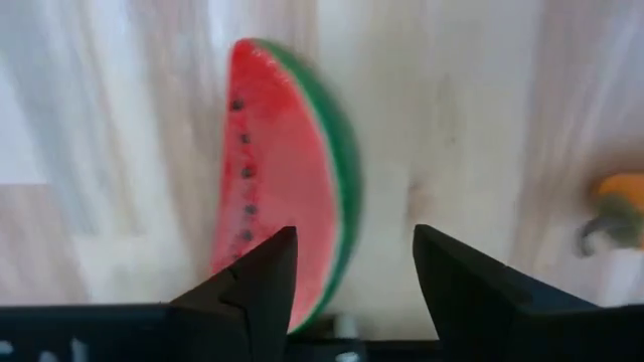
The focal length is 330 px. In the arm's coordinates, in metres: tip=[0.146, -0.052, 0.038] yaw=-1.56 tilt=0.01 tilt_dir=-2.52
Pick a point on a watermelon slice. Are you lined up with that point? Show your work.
Watermelon slice: pixel (289, 185)
Spot straight below the gripper: (346, 192)
Error right in the picture ≈ -0.026 m
Error up in the picture ≈ 0.005 m
Picture right, in the arm's axes = (cos(yaw), sin(yaw)) = (cos(-1.56), sin(-1.56)) = (0.011, -1.000)
Picture up, in the arm's axes = (-sin(yaw), cos(yaw)) = (1.000, 0.011)
Move = error right × picture right + error up × picture up = -0.026 × (0.011, -1.000) + 0.005 × (1.000, 0.011) = (0.005, 0.026) m
New position = tip + move = (0.146, -0.052) + (0.005, 0.026) = (0.151, -0.026) m
Length of the move = √(0.005² + 0.026²) = 0.026 m
Lined up (within 0.02 m)? 0.026 ≥ 0.02, so no
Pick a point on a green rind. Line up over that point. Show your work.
Green rind: pixel (329, 116)
Spot straight below the gripper: (346, 192)
Error right in the picture ≈ -0.008 m
Error up in the picture ≈ 0.034 m
Picture right, in the arm's axes = (cos(yaw), sin(yaw)) = (cos(-1.56), sin(-1.56)) = (0.011, -1.000)
Picture up, in the arm's axes = (-sin(yaw), cos(yaw)) = (1.000, 0.011)
Move = error right × picture right + error up × picture up = -0.008 × (0.011, -1.000) + 0.034 × (1.000, 0.011) = (0.034, 0.008) m
New position = tip + move = (0.146, -0.052) + (0.034, 0.008) = (0.180, -0.044) m
Length of the move = √(0.034² + 0.008²) = 0.035 m
Lined up before the move (within 0.02 m)? 0.035 ≥ 0.02, so no
